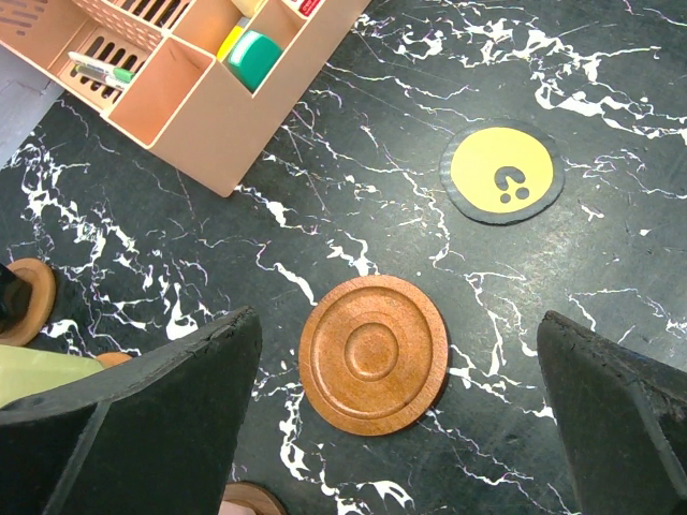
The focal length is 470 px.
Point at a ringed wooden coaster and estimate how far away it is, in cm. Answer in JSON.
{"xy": [374, 342], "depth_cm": 32.4}
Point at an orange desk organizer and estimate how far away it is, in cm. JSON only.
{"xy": [187, 112], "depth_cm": 33.8}
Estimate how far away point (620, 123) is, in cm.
32.2
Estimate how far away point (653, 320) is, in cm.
28.1
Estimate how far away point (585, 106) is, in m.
0.333
